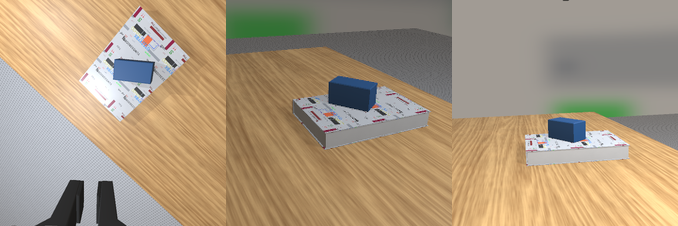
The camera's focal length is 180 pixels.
<question>what is distance of point (x=84, y=97) to the camera
In mm, please.</question>
<answer>458 mm</answer>
<question>what is distance of the book at (x=134, y=47) to the camera
In mm, please.</question>
<answer>361 mm</answer>
<question>what is distance of the block at (x=133, y=70) to the camera
In mm, please.</question>
<answer>336 mm</answer>
<question>what is distance of point (x=160, y=28) to the camera
In mm, please.</question>
<answer>338 mm</answer>
<question>what is distance of point (x=91, y=35) to the camera
In mm, please.</question>
<answer>405 mm</answer>
